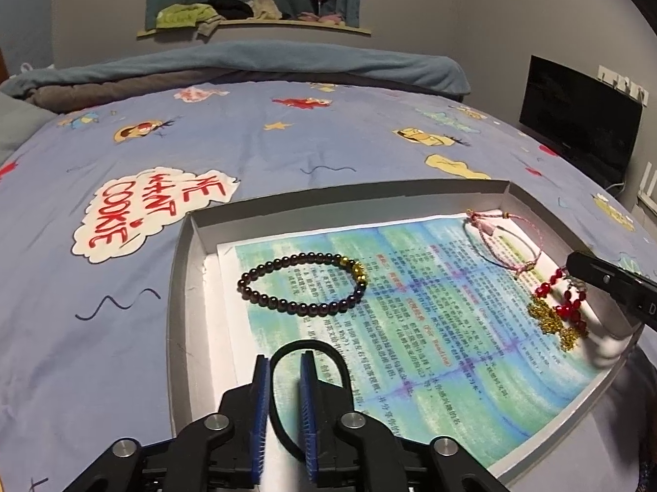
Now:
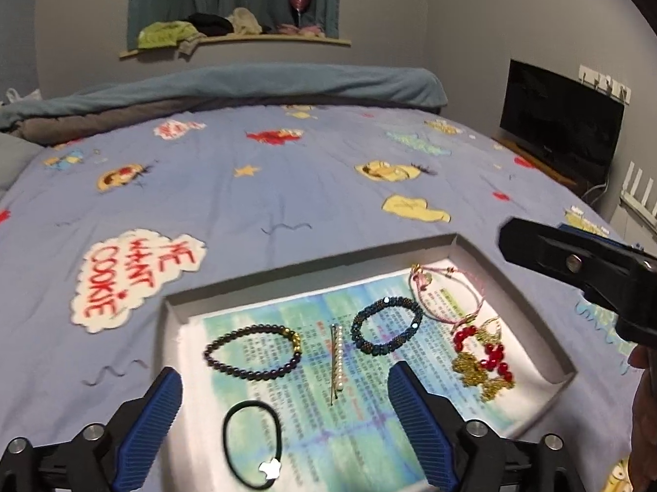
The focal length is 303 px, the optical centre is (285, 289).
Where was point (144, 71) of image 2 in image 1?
[162, 48]
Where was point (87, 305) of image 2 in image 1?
[93, 235]
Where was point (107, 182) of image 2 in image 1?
[124, 134]
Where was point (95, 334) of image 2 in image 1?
[100, 263]
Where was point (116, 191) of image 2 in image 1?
[134, 141]
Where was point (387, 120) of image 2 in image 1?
[414, 100]
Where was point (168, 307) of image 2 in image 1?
[192, 226]
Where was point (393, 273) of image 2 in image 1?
[450, 215]
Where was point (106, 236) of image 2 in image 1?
[122, 175]
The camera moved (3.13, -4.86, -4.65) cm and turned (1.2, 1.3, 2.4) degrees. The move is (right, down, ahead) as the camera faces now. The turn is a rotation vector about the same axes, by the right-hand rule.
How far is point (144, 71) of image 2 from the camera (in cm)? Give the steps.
Match in image 1: (162, 48)
Lens distortion: too large to triangulate
Estimated depth ≈ 147.1 cm
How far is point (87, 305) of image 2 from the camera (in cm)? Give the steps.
Match in image 1: (93, 235)
Lens distortion: too large to triangulate
Estimated depth ≈ 25.4 cm
